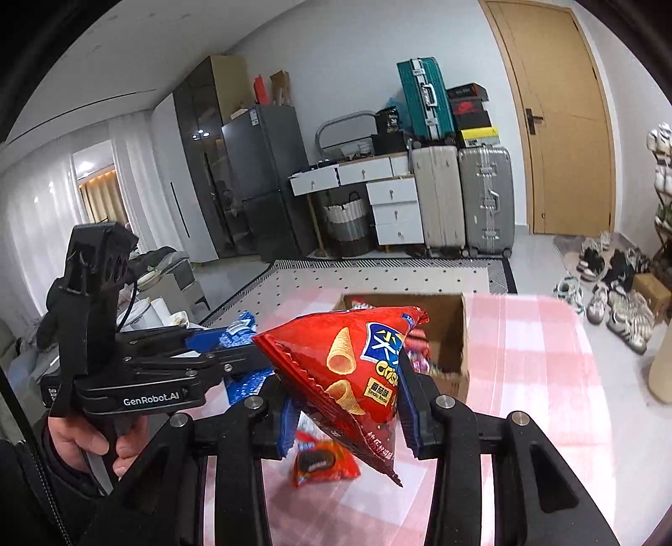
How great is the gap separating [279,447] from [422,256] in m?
2.11

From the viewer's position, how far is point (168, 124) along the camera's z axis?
2440mm

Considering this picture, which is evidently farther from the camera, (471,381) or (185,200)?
(185,200)

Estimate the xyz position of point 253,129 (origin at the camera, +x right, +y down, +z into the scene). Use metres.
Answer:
(-0.911, -1.567, 2.028)

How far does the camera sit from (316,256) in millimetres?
2574

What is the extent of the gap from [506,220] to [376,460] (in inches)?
78.64

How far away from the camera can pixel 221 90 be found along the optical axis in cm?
200.0

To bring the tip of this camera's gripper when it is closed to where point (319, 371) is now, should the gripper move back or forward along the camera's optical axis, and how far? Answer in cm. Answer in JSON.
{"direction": "back", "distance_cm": 4.4}

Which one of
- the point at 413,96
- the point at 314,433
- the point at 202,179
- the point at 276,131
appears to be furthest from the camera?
the point at 202,179

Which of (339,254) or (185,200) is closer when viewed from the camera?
(339,254)

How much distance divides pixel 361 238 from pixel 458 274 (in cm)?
96.7

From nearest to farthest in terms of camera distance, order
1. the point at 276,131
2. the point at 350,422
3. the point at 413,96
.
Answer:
the point at 350,422, the point at 413,96, the point at 276,131

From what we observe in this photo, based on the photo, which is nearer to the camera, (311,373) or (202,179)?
(311,373)

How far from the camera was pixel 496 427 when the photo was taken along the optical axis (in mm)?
67

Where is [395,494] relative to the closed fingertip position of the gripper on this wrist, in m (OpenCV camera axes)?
(0.059, 0.213, 0.109)

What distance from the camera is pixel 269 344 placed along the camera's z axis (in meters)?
0.09

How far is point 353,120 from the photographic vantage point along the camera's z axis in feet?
6.76

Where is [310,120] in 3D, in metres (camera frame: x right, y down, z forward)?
(-0.387, -1.793, 2.272)

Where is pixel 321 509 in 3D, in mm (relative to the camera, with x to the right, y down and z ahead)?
(-32, 274, 236)

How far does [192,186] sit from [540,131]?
4065 mm

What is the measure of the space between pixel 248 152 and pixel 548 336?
8.963ft

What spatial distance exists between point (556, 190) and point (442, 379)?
2488 mm

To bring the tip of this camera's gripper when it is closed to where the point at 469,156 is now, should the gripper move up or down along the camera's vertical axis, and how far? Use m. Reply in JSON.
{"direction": "up", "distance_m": 0.986}

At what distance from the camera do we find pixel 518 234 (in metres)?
2.01

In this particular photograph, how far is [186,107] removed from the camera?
226.0cm

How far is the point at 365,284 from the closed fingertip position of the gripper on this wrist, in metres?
1.75

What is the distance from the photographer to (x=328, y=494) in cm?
25.6
